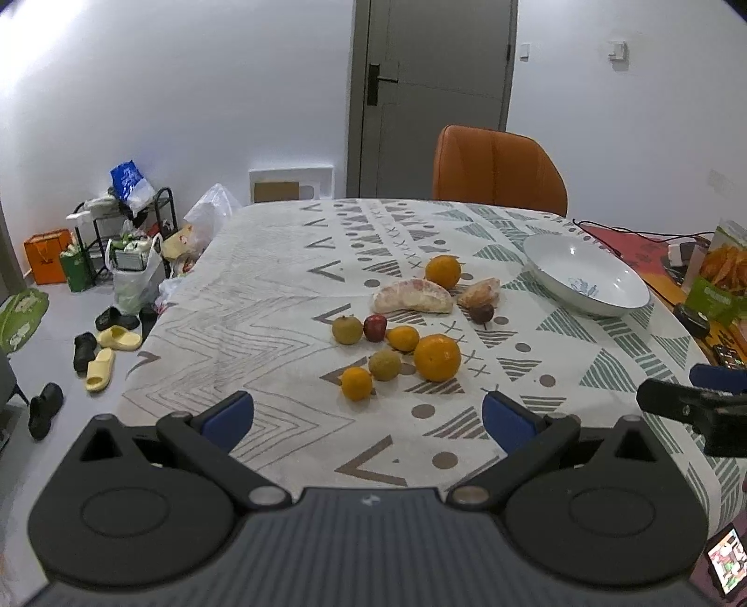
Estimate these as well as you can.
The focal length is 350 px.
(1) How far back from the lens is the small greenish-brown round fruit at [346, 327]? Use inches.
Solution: Maybe 12 inches.
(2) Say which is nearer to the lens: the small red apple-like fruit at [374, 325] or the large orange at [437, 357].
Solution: That's the large orange.
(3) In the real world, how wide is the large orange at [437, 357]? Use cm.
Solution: That'd be about 4 centimeters.
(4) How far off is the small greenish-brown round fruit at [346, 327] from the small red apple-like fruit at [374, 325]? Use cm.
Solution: Around 3 centimeters.
